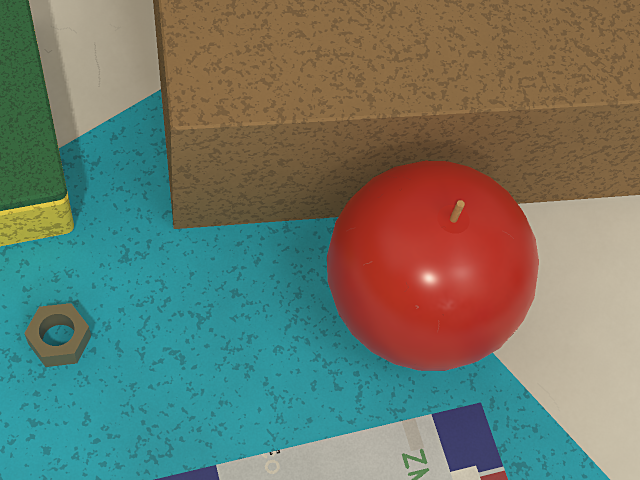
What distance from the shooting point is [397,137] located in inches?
14.14

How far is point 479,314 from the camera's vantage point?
332 millimetres

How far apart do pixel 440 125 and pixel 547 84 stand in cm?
4.1

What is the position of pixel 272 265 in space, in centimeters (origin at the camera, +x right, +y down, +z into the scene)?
(-1.8, 1.0, 39.4)

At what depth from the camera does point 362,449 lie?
1.195ft

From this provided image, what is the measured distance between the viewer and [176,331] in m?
0.377

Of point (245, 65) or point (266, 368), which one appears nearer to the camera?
point (245, 65)

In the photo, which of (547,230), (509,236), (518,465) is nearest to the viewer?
(509,236)

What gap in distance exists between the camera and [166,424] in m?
0.361

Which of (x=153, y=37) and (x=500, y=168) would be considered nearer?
(x=500, y=168)

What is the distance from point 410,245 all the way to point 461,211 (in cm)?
2.1

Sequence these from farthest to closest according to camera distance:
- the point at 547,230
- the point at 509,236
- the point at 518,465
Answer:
the point at 547,230 → the point at 518,465 → the point at 509,236

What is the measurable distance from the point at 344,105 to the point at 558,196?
0.384ft

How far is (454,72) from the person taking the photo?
0.358 m

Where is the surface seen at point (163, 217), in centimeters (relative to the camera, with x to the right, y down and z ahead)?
(-6.1, -0.9, 39.8)

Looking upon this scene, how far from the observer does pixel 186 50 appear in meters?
0.350

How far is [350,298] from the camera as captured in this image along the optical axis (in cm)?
34.4

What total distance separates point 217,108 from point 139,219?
0.076 metres

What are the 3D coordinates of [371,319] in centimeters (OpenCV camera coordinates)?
(1.7, 2.6, 34.0)

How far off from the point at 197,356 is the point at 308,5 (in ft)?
0.434

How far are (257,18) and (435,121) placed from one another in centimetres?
7.2

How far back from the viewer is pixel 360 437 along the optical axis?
1.202 feet

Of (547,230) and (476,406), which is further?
(547,230)
